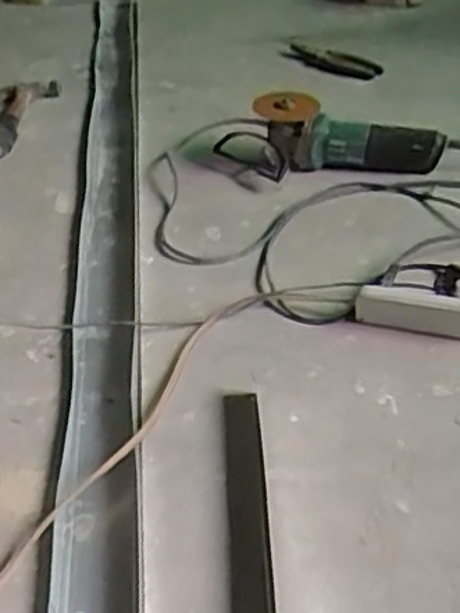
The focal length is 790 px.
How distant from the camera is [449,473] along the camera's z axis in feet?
2.402

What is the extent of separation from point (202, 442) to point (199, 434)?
12mm

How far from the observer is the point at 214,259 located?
1.064m

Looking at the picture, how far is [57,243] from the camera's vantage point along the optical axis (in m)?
1.104

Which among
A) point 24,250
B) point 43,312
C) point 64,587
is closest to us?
point 64,587

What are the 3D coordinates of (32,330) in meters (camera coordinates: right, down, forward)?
(-0.231, 0.028, 0.926)

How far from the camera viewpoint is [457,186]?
1163 mm

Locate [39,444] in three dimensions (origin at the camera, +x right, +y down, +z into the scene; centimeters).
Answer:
(-19.4, 14.0, 79.3)

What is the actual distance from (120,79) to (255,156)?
18.63 inches

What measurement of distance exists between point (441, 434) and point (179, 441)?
0.258 meters

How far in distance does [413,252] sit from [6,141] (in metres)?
0.675

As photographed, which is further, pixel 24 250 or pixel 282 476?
pixel 24 250

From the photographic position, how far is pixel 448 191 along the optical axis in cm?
115.3

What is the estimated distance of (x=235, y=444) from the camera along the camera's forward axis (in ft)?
2.556

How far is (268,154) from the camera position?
47.24 inches

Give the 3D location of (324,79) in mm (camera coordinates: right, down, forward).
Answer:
(178, -425, 1544)

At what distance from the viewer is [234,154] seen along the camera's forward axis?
1.233 meters

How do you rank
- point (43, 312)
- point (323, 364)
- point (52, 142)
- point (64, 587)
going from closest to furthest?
point (64, 587) < point (323, 364) < point (43, 312) < point (52, 142)

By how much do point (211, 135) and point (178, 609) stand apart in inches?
34.30

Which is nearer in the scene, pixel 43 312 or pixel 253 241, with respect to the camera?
pixel 43 312

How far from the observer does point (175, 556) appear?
27.06 inches

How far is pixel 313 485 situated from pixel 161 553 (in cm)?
15.5
